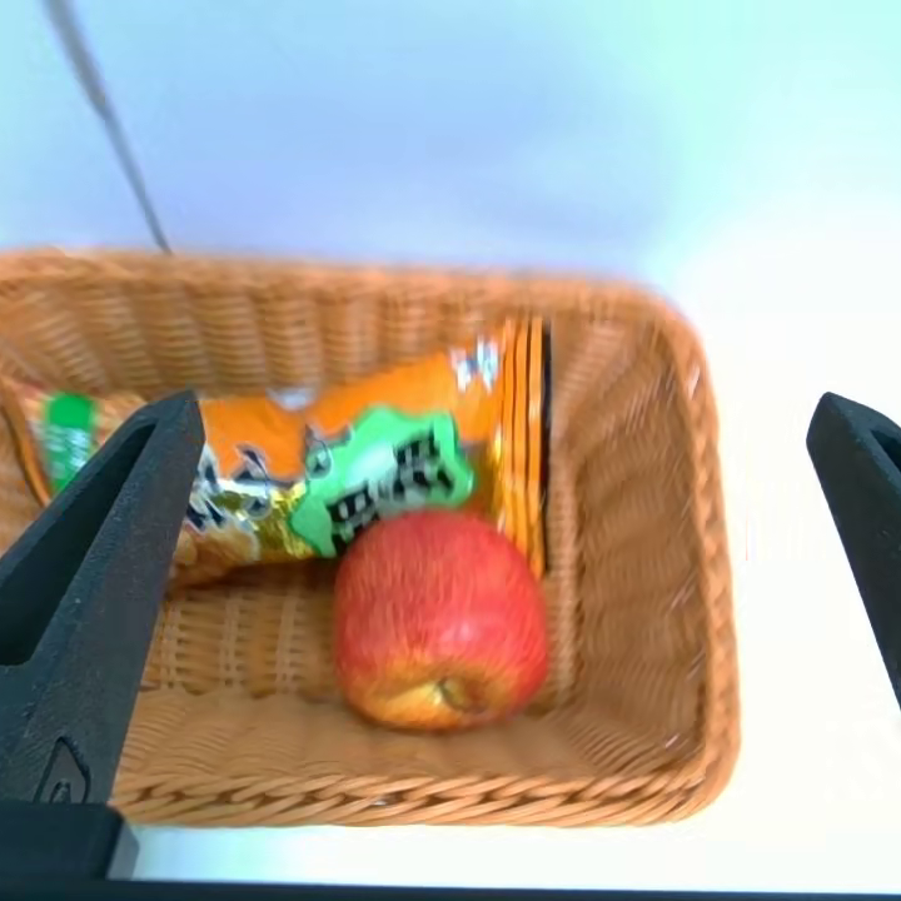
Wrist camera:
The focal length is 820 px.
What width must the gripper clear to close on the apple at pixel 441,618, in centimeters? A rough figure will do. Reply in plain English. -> Width-wise, the apple at pixel 441,618 comes in at 8 centimeters.
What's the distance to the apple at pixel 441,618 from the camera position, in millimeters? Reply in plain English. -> In camera coordinates, the apple at pixel 441,618 has a depth of 275 millimeters.
